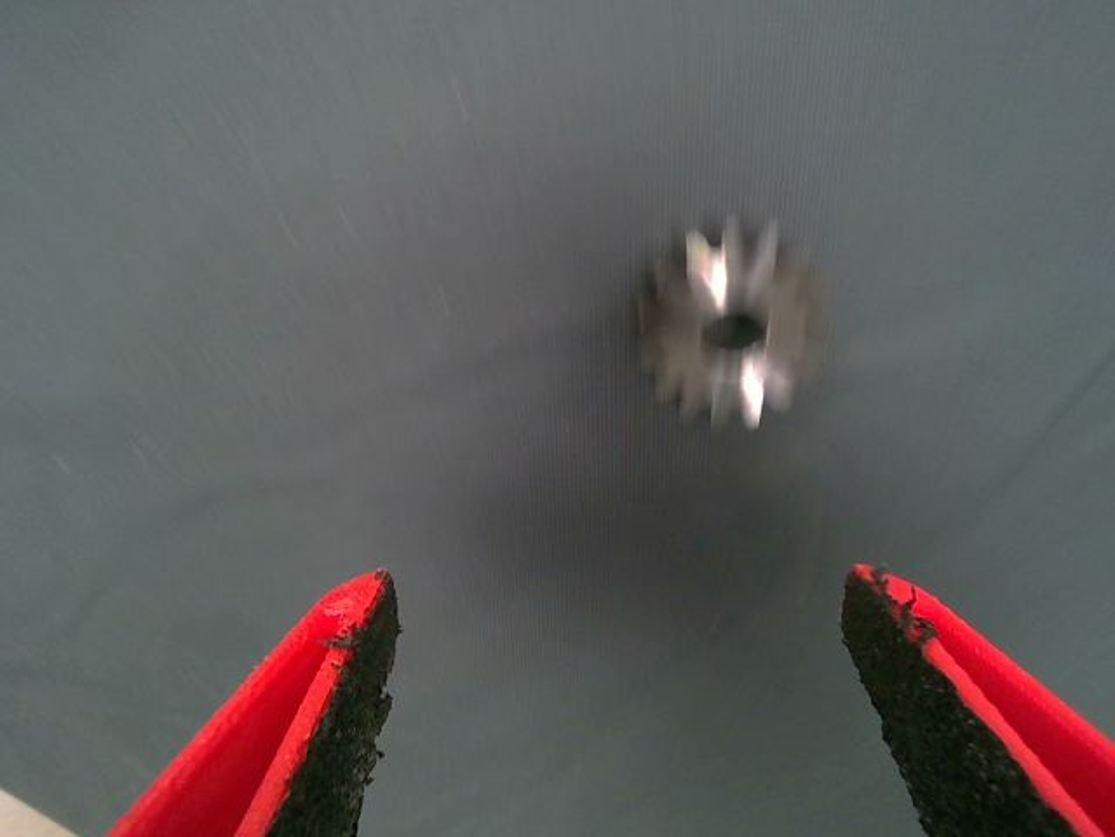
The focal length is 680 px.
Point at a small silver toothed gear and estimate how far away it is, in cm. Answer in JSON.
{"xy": [706, 361], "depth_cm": 17.6}
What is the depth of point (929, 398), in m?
0.18
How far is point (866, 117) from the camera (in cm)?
15.1
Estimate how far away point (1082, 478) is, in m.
0.19
